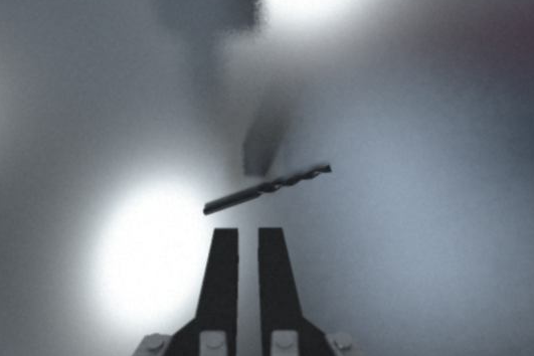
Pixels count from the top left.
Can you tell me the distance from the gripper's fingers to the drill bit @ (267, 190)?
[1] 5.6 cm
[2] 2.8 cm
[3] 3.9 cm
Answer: [2] 2.8 cm
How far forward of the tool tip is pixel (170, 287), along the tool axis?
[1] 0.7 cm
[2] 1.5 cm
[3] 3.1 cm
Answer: [3] 3.1 cm
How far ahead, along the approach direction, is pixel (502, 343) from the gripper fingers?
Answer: 2.7 cm.
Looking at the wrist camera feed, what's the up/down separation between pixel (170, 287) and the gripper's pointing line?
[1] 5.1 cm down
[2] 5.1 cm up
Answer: [1] 5.1 cm down
